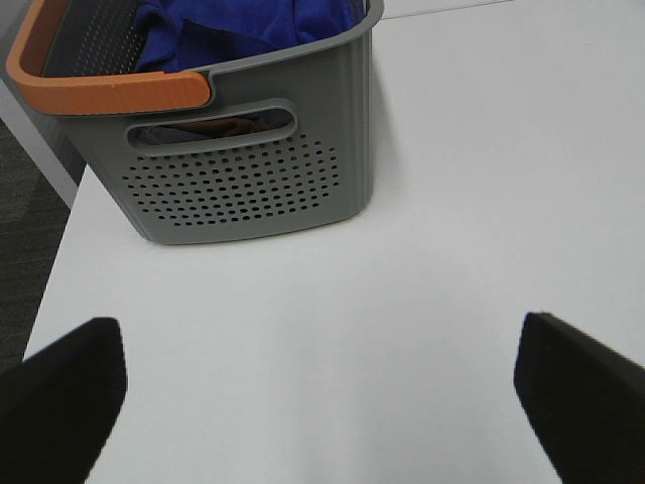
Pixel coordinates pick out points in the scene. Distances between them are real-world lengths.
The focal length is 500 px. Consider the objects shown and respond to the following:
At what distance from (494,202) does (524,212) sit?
2.7 cm

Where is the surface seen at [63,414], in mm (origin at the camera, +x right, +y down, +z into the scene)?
(-48, 36, 94)

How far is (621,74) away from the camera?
549 mm

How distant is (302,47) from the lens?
1.012ft

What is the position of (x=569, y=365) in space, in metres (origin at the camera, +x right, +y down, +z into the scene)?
(0.050, 0.029, 0.100)

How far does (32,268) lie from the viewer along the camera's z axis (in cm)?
133.2

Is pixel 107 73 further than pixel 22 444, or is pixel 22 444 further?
pixel 107 73

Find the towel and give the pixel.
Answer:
(238,26)

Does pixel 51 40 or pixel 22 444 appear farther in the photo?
pixel 51 40

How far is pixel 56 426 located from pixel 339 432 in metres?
0.283

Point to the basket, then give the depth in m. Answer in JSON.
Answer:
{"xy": [253, 182], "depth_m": 0.394}

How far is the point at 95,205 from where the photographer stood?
51.4 centimetres

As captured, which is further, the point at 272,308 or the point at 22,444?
the point at 272,308

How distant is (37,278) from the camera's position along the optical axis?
4.299 feet

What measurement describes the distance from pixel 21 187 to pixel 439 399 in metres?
1.578

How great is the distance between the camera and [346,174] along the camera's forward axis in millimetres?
410

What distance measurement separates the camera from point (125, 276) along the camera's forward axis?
452 mm

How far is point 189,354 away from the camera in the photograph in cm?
39.6

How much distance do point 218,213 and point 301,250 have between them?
0.082 meters
